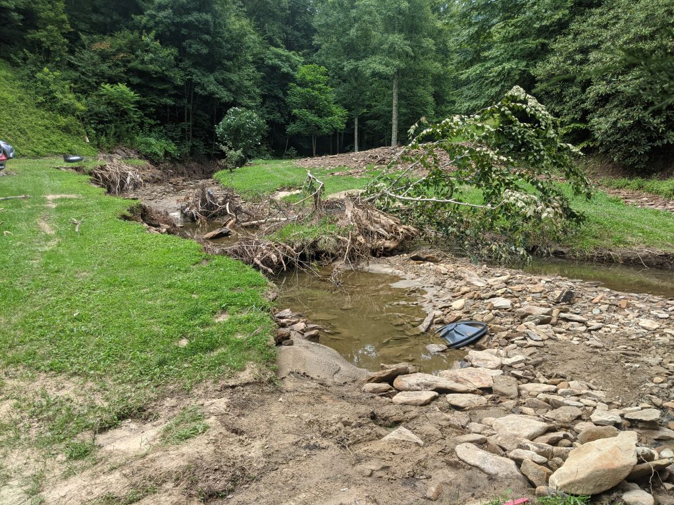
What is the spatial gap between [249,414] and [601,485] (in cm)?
242

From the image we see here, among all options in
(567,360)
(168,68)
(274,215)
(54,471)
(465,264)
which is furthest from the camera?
(168,68)

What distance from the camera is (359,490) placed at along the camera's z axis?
7.59 ft

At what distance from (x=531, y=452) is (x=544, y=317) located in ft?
9.28

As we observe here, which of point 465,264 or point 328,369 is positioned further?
point 465,264

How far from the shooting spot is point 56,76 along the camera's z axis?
21.3m

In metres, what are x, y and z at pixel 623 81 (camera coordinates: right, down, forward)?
(8.51, -5.09, 11.57)

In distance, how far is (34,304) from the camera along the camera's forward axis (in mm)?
4762

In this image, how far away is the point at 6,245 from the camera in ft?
22.4

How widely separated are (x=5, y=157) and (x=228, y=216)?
8084mm

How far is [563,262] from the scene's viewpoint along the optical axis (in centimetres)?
788

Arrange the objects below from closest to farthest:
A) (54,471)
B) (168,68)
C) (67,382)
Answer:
(54,471), (67,382), (168,68)

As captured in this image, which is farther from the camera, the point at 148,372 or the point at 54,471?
the point at 148,372

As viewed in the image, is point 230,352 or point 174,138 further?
point 174,138

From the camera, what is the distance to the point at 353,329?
5.45 m

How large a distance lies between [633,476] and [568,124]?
15683 mm

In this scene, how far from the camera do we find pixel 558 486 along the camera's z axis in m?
2.19

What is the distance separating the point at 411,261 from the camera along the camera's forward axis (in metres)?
7.95

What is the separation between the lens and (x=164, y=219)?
1123 centimetres

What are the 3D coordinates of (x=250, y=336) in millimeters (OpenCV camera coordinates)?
(-964, 942, 4340)

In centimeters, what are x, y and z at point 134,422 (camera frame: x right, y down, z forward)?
(-158, 133, 304)

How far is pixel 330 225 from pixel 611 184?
10.6 metres

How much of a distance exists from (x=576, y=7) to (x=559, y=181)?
26.3ft
